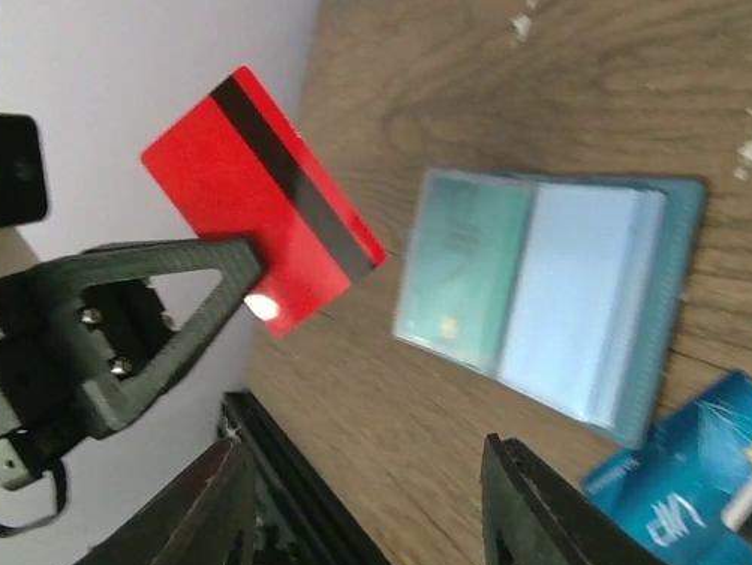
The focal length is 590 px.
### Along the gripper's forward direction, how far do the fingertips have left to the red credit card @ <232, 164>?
Estimated 5.2 inches.

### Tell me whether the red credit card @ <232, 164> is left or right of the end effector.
Left, as far as I can tell.

